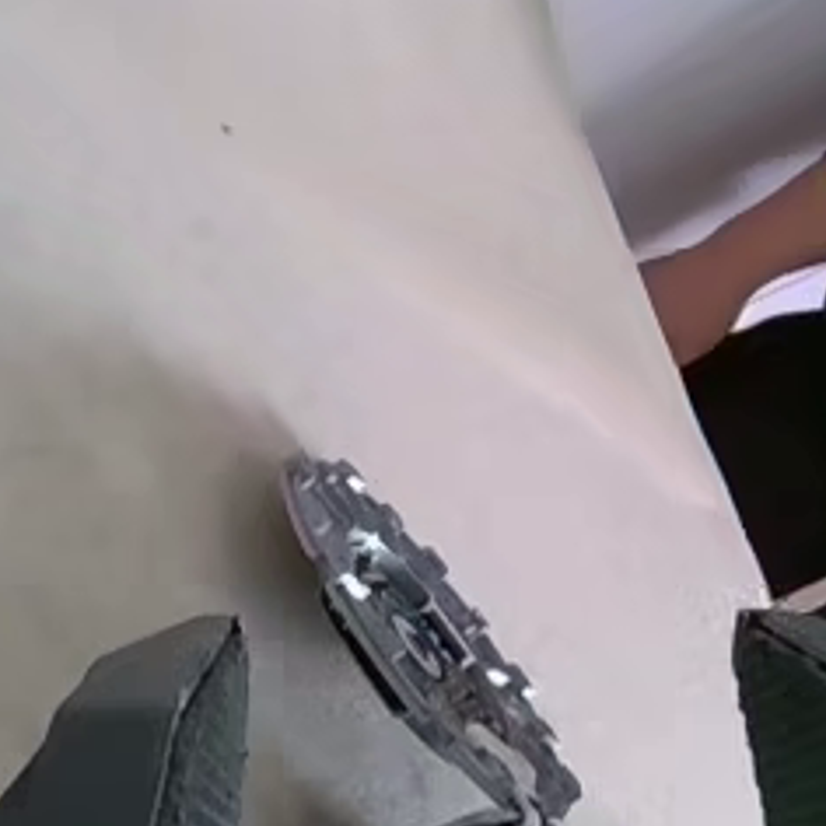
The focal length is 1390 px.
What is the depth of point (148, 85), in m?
0.302
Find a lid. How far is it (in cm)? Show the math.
Location: (421, 642)
Opposite edges: (290, 461), (554, 823)
Size in the image = sqrt((554 - 290)^2 + (823 - 461)^2) = 448 px
Real size ≈ 8.5 cm
Depth = focal length * real size / size in the image = 1390 * 8.5 / 448 = 26.4 cm
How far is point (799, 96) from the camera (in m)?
0.913
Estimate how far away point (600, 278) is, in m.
0.669
